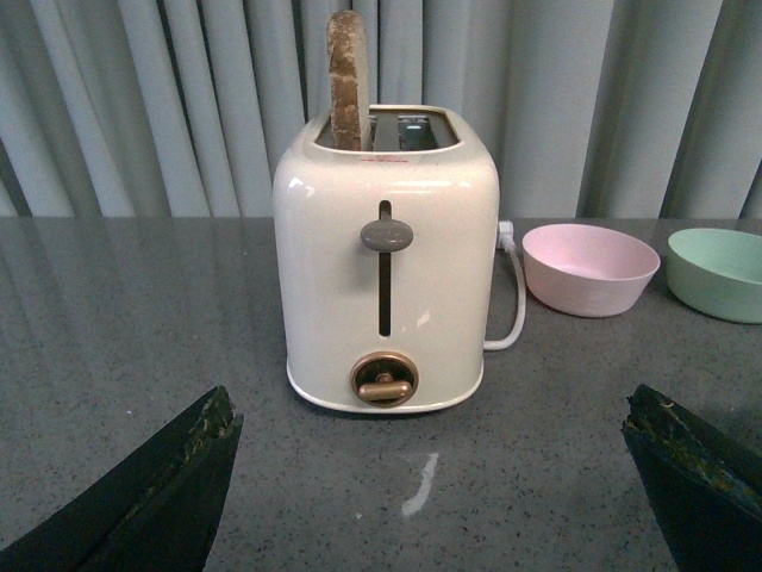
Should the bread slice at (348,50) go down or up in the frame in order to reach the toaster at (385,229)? down
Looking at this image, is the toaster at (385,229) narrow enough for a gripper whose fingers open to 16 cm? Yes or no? yes
